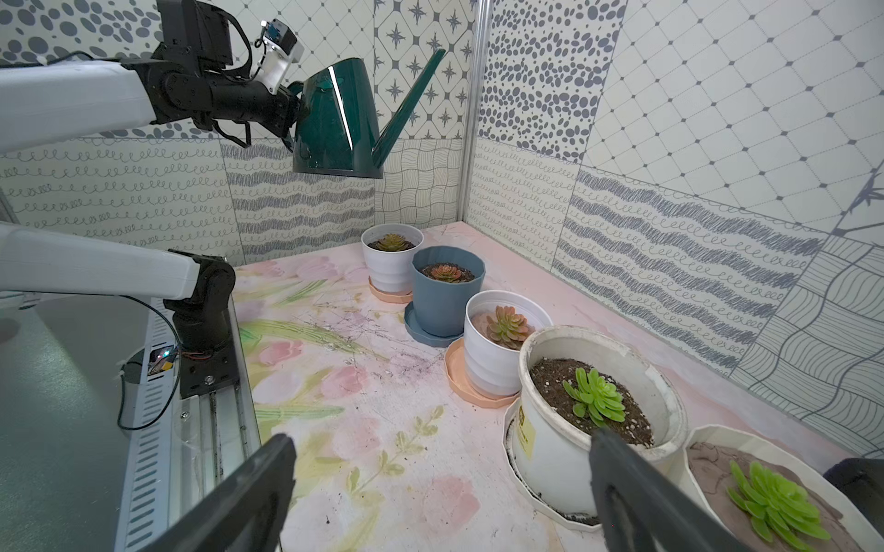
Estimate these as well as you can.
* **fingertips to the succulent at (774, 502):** 35.5 cm
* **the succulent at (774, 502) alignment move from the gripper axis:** right 28.3 cm, then down 19.3 cm
